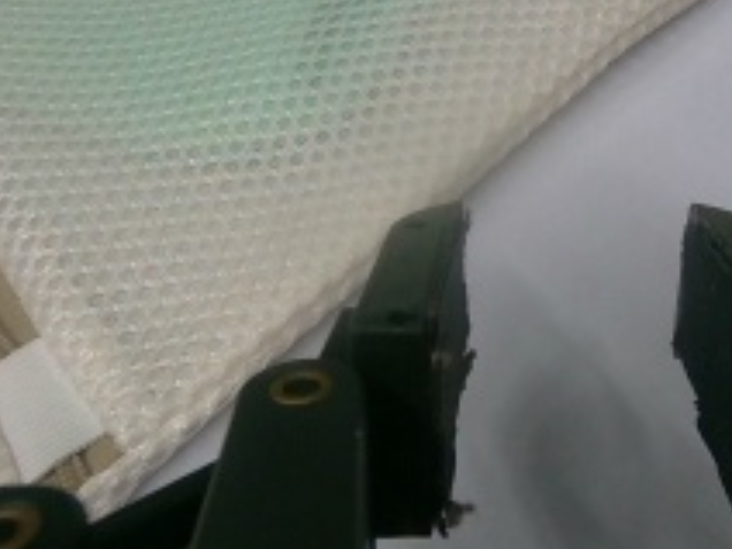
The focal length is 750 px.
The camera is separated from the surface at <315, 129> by 148 millimeters.
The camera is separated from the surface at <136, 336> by 132 millimeters.
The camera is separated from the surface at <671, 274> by 133 millimeters.
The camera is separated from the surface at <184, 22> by 174 millimeters.
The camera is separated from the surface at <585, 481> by 118 millimeters.
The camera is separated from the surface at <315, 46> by 159 millimeters.
